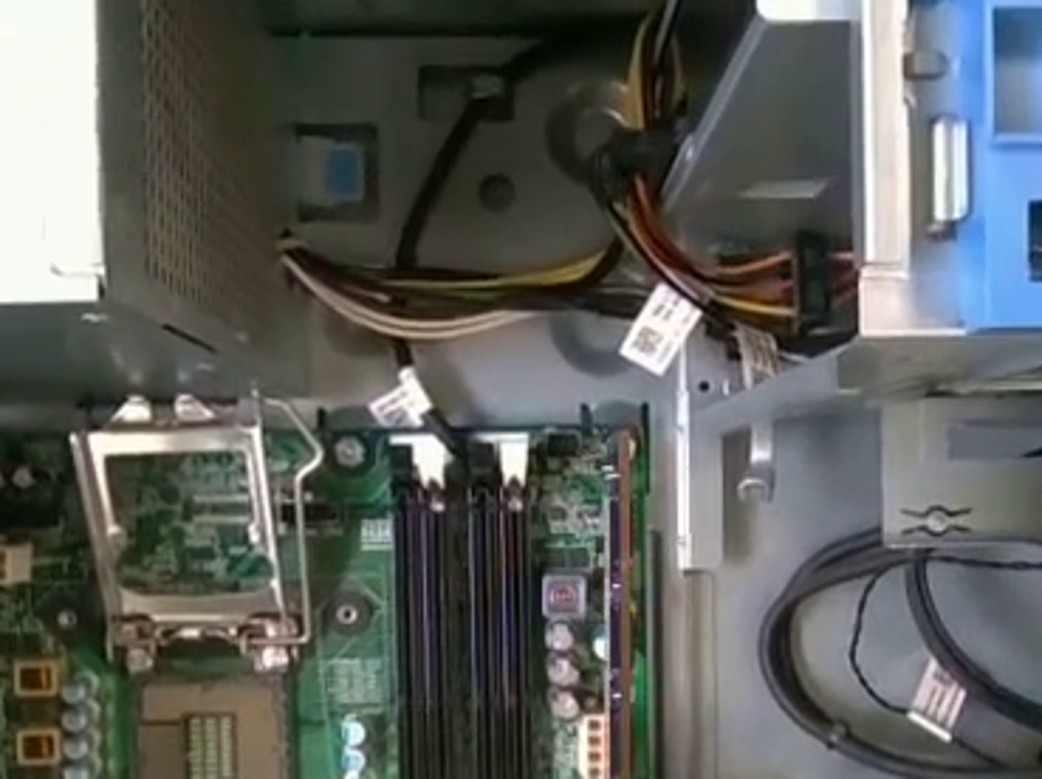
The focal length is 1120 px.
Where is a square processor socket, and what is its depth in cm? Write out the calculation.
Location: (218, 752)
Endpoints: (138, 756), (290, 751)
Size in the image = sqrt((290 - 138)^2 + (756 - 751)^2) = 152 px
True size ≈ 4.0 cm
Distance from the camera = focal length * true size / size in the image = 1120 * 4.0 / 152 = 29.5 cm
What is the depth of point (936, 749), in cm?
31.3
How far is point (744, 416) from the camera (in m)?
0.24
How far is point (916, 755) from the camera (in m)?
0.31
